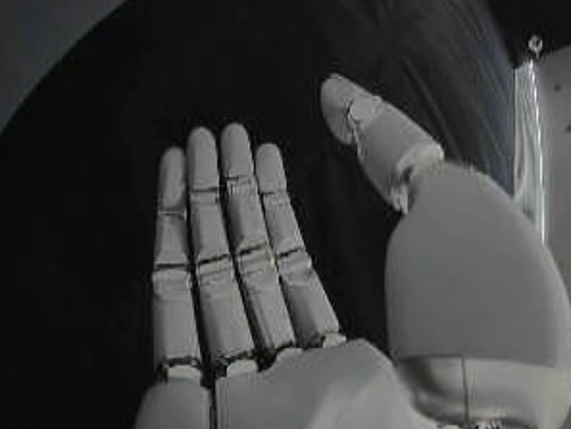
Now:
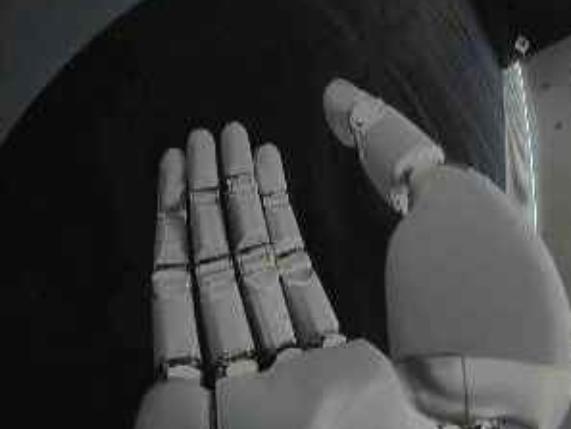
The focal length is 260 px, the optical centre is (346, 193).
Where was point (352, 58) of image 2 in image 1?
[367, 48]
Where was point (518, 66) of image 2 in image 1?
[531, 66]
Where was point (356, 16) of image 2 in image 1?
[372, 6]
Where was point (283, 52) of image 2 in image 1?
[299, 38]
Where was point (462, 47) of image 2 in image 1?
[476, 43]
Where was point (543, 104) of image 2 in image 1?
[554, 106]
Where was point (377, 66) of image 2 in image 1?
[392, 57]
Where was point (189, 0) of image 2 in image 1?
out of view
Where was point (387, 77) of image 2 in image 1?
[401, 69]
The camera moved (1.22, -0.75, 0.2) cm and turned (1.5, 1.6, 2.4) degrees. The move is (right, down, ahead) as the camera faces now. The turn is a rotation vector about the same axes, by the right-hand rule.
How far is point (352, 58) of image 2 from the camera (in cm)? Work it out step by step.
Same point in image 1: (367, 48)
Lens distortion: too large to triangulate
Depth by eye ≈ 88.0 cm
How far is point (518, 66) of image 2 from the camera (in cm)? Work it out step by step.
Same point in image 1: (531, 66)
Lens distortion: too large to triangulate
Depth by eye ≈ 260.8 cm
